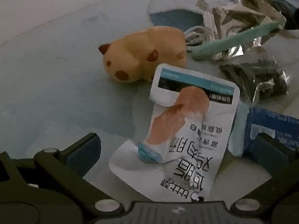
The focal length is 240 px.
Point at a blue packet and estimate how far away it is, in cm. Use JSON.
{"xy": [285, 133], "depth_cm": 16.6}
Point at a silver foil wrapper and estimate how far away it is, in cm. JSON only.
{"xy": [244, 18], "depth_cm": 24.1}
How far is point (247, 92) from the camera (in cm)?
20.1
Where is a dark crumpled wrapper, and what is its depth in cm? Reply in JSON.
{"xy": [257, 75], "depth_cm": 19.7}
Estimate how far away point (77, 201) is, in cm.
6.2
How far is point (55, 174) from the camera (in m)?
0.073
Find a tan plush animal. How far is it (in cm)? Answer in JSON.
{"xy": [138, 54], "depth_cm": 19.1}
